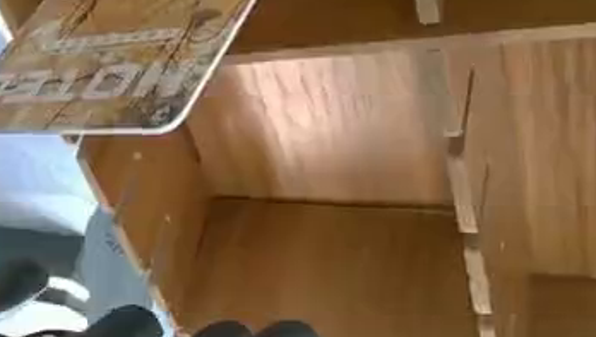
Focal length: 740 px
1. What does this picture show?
It shows an open wooden shelf or cabinet with empty compartments, seen from above, with a printed board at the upper left and dark rounded tips along the bottom edge.
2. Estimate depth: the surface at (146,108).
10.6 centimeters
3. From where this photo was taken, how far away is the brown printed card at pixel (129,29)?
12.4 centimeters
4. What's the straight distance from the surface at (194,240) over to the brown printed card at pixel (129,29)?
13.9 centimeters
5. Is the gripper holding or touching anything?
The dark tips at the bottom edge don't appear to be holding anything, though they are only partly in view.
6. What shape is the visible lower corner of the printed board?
It is rounded.
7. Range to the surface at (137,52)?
11.8 centimeters
